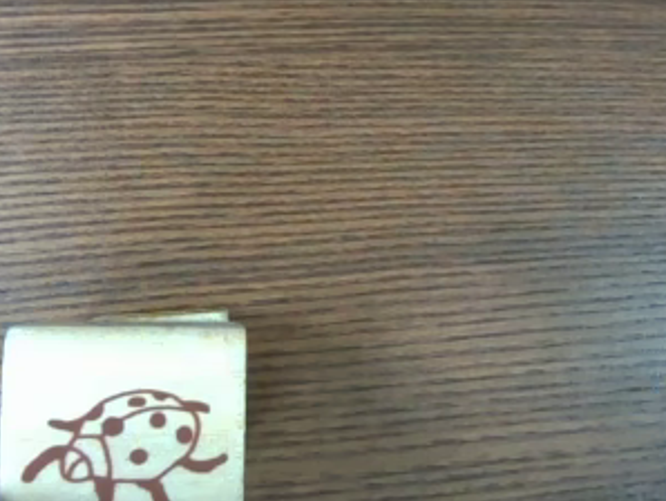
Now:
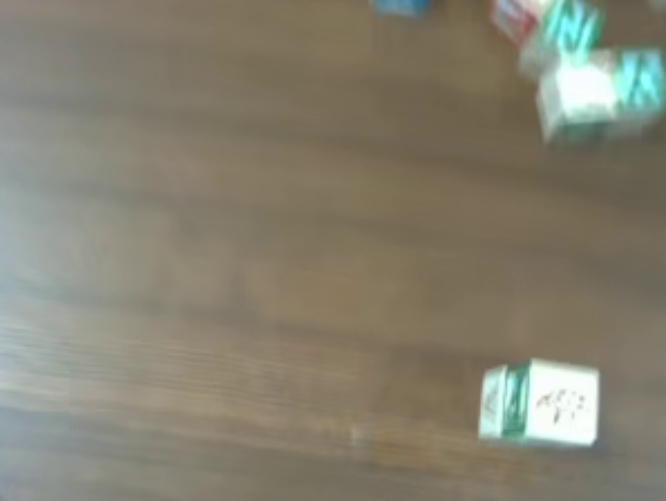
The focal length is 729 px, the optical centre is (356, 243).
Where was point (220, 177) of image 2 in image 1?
out of view
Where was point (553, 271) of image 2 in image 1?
[214, 28]
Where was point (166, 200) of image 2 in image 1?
out of view
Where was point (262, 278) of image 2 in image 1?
out of view
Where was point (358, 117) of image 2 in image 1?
out of view
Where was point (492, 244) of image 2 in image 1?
out of view
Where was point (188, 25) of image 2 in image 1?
out of view
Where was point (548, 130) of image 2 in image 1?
out of view
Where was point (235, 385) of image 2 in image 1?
out of view
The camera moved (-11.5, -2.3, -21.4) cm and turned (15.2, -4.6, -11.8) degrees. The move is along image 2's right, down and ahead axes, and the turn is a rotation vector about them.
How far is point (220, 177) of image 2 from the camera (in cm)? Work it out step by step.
Same point in image 1: out of view, so can't triangulate
Depth by eye ≈ 36.9 cm
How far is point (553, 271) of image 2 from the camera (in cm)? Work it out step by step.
Same point in image 1: (214, 28)
Lens distortion: small
With the camera's turn undone = (214, 28) rotated by (-15.2, 4.6, 11.8) degrees = (304, 210)
Shift in x = 304 - 553 = -249 px
Pixels from centre = 304 - 356 = -52 px
Depth = (focal length * move right - pixels from centre * move ahead) / shift = (729 * (-11.5) - (-52) * (-21.4)) / (-249) = (-8383.5 - 1112.8) / (-249) = -9496.3 / (-249) = 38.1 cm
